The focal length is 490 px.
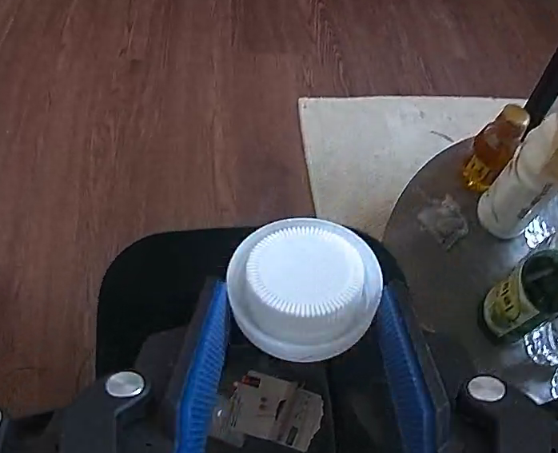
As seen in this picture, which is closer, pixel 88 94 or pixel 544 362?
pixel 544 362

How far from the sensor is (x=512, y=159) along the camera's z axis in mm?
464

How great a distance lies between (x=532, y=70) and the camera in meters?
0.863

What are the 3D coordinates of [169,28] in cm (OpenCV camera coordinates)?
(-21.0, -36.6, 85.0)

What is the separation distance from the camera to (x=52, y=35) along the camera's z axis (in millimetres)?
831

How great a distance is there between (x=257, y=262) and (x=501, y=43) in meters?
0.981

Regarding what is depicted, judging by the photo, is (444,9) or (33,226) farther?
(444,9)

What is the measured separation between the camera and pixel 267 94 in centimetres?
78.3

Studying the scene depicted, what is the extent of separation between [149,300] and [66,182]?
0.371 m

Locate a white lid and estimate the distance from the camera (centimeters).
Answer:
[303,289], 11.9 centimeters

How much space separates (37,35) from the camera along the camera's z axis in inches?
32.67

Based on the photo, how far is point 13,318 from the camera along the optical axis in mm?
588

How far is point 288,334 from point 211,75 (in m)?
0.745

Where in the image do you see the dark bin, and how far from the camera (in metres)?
(155, 278), 0.390 metres

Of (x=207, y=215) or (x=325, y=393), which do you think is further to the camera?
(x=207, y=215)

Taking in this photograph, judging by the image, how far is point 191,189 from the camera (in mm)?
694

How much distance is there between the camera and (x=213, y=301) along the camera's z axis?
0.369 feet

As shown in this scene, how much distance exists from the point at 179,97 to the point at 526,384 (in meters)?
0.652

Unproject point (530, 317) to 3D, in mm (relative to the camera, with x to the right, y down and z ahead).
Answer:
(223, 87, 395)
